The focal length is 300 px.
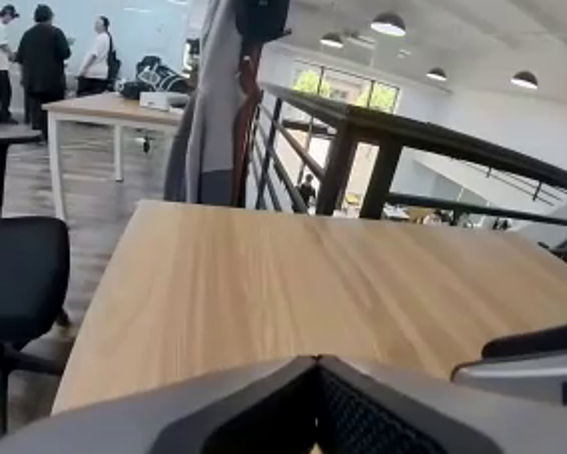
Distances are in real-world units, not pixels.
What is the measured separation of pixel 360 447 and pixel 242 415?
0.117ft

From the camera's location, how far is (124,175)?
8.442ft

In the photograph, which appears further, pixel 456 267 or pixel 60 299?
pixel 60 299

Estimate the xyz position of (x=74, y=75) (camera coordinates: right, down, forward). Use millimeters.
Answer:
(-3244, -2264, 3863)

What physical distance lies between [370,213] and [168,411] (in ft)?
2.813

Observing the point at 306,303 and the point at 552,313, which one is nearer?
the point at 306,303

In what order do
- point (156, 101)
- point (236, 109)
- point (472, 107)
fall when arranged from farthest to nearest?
1. point (472, 107)
2. point (156, 101)
3. point (236, 109)

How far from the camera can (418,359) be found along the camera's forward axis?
13.20 inches

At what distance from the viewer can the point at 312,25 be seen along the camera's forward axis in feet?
18.783

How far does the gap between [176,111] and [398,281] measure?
5.024 feet

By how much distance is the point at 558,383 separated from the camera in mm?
84

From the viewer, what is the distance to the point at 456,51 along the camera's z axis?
5681mm

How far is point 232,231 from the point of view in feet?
1.809

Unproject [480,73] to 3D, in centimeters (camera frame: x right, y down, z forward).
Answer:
(429.5, -339.8, 534.0)

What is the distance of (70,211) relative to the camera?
186.9cm

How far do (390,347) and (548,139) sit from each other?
673.7cm

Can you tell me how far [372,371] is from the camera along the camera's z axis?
90 millimetres

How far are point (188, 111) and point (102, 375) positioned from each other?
735 millimetres

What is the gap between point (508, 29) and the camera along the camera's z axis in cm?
414.5

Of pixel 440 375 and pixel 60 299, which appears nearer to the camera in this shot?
pixel 440 375

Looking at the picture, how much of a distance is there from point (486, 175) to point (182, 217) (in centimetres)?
687.8

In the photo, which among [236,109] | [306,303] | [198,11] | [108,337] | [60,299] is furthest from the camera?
[198,11]

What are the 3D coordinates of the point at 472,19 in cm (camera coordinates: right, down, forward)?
(350.7, -394.3, 430.4)
